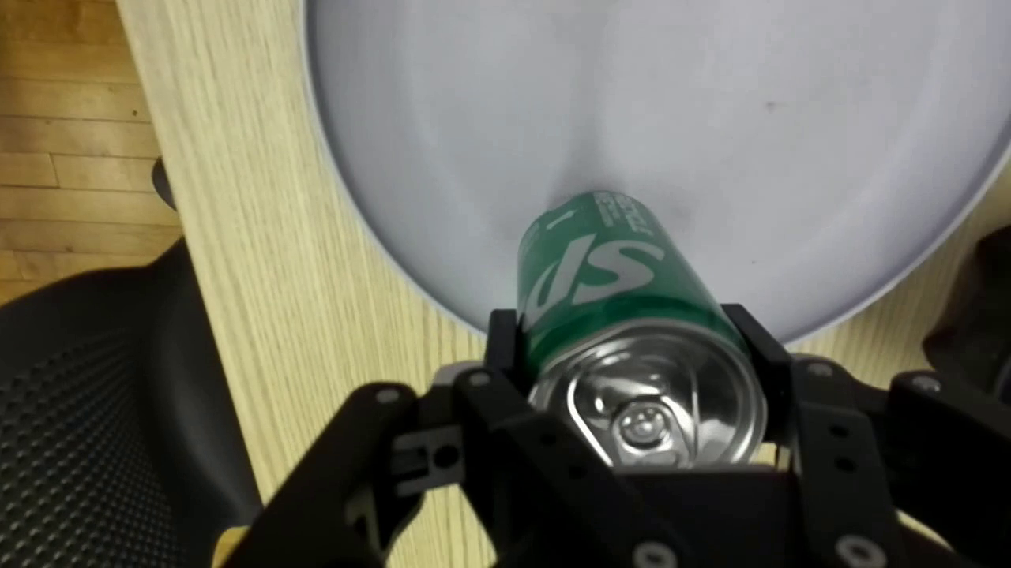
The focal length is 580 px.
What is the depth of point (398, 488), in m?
0.112
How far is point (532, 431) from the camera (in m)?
0.094
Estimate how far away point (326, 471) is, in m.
0.094
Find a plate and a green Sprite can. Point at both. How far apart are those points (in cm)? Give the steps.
Plate: at (791, 119), depth ≈ 22.5 cm
Green Sprite can: at (633, 344), depth ≈ 13.3 cm
Difference across the image ≈ 11.2 cm
Depth difference = 22.5 − 13.3 = 9.2 cm
Distance = √(difference across the image² + depth difference²) = √(11.2² + 9.2²) = 14.5 cm
